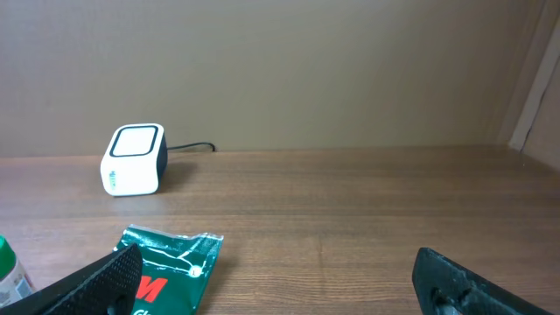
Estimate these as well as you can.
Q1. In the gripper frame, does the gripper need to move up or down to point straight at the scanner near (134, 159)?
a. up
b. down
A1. b.

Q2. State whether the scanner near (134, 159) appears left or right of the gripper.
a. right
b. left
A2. b.

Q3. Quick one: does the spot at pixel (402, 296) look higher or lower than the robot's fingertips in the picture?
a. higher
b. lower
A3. b.

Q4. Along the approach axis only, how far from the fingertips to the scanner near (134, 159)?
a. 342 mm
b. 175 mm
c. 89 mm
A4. a.

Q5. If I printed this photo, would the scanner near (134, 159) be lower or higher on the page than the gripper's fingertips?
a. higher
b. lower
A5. a.

